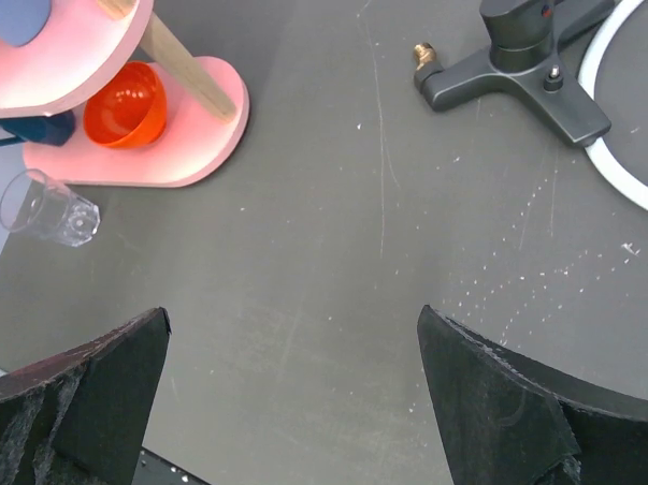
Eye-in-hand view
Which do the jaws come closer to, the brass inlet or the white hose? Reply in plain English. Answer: It's the white hose that's closer.
